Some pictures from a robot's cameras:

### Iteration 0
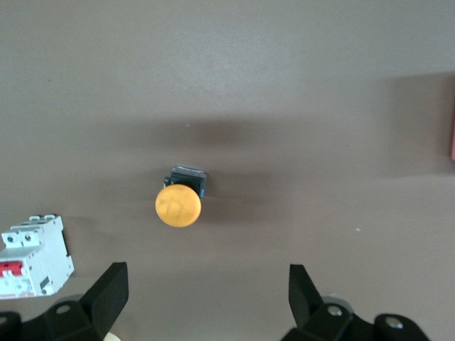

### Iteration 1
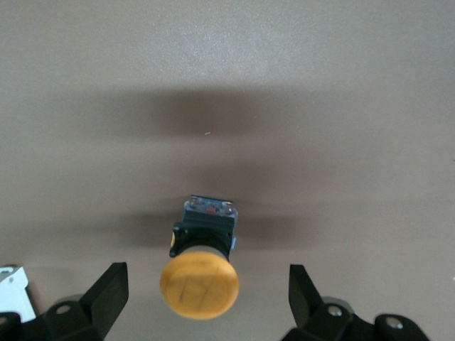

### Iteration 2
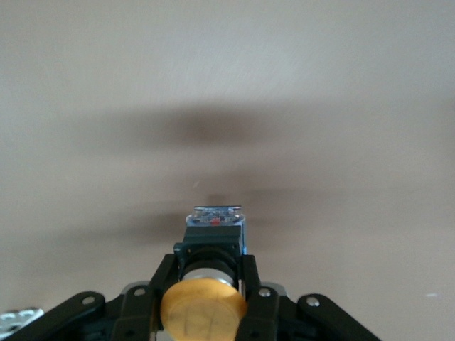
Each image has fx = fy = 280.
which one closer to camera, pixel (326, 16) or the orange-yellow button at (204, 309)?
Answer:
The orange-yellow button at (204, 309) is nearer the lens.
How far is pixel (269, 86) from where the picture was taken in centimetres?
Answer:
Looks like 20 cm.
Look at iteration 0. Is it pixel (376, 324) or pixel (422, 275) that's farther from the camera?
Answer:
Pixel (422, 275).
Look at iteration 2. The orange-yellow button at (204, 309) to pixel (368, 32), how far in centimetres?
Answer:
That's roughly 21 cm.
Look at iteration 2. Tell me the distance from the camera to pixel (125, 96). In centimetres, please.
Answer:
Around 20 cm.
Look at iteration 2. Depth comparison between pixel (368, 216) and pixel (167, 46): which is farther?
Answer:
Pixel (368, 216), it's more distant.
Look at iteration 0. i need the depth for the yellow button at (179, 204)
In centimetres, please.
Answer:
I'd estimate 24 cm.
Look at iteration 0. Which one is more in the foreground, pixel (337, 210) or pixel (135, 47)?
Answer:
Pixel (135, 47) is nearer.
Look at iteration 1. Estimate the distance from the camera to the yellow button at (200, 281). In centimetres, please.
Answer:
It's 13 cm away.
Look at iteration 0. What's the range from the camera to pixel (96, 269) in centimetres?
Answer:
It's 34 cm away.
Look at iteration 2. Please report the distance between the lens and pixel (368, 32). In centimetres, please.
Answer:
That's 19 cm.
